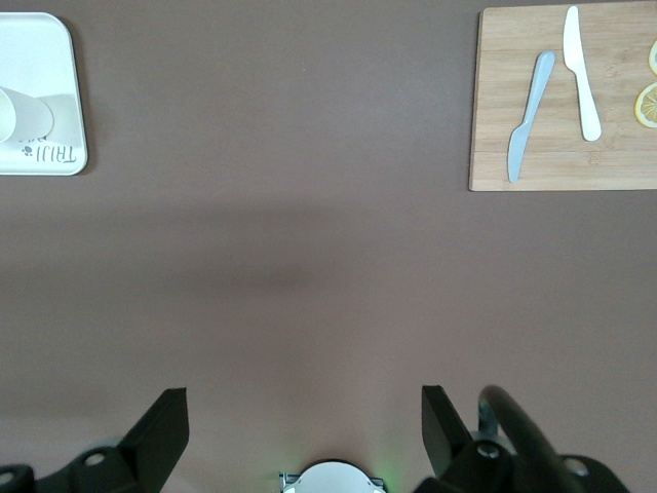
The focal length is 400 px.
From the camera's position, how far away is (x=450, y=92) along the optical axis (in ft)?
1.814

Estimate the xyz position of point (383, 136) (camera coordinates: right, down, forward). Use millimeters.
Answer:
(75, -161, 571)

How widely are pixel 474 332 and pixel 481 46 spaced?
422 millimetres

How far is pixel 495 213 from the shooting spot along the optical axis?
590 millimetres

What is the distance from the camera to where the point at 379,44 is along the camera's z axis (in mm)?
542

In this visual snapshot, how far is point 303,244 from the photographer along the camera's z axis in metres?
0.615

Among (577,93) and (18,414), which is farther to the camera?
(18,414)

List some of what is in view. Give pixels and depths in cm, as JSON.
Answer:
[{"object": "cup", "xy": [18, 114], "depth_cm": 51.4}, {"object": "tray", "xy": [46, 46], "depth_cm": 55.4}]

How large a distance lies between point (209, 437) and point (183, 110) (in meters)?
0.555

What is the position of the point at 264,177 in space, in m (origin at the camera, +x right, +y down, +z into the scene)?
(-0.099, -0.106, 0.592)

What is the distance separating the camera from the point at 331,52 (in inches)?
21.54

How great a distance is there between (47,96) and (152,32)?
18.2cm

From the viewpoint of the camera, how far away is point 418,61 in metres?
0.545

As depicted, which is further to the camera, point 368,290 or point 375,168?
point 368,290

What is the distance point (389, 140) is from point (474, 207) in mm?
162

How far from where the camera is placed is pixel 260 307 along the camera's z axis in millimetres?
643

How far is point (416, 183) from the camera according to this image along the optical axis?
0.585 metres

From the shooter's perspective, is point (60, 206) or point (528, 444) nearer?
point (528, 444)
